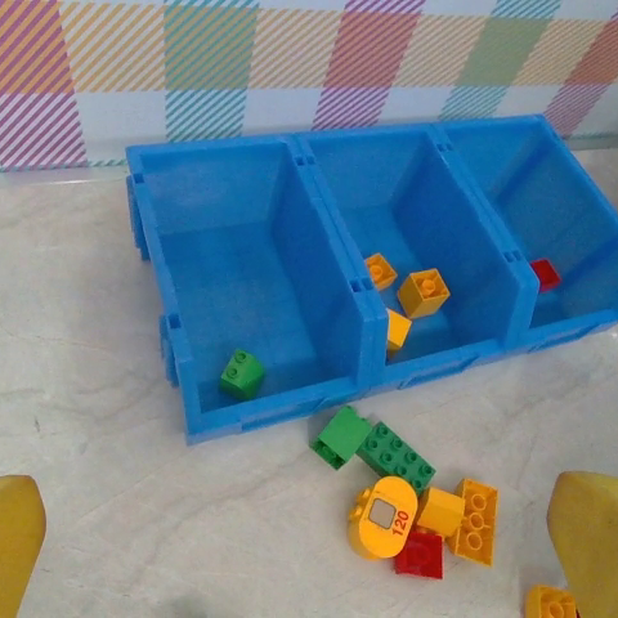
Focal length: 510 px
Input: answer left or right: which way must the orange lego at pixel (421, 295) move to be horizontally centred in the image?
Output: Left
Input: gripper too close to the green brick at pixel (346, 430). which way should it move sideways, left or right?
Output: Left
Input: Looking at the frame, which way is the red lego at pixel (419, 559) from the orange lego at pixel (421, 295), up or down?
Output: Down
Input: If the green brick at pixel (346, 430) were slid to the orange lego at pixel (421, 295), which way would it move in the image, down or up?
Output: Up
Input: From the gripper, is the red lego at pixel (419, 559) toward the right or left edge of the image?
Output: Right
